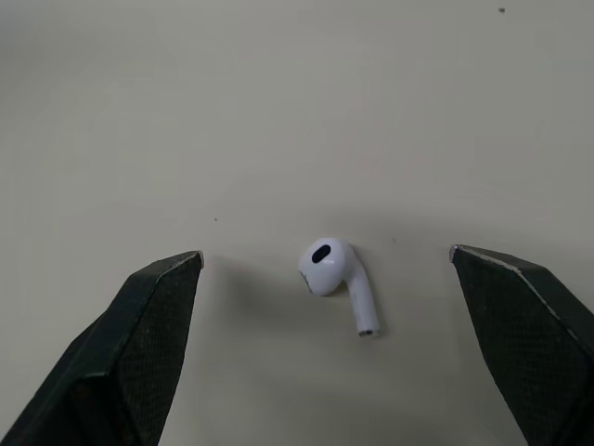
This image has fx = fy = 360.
The earbud at pixel <329, 269> and the point at <513, 412> differ in depth, and the closer of them is the point at <513, 412>.
The earbud at pixel <329, 269> and the point at <513, 412> sit about 54 millimetres from each other.
In camera coordinates, the point at <174, 327> has a depth of 79 millimetres.
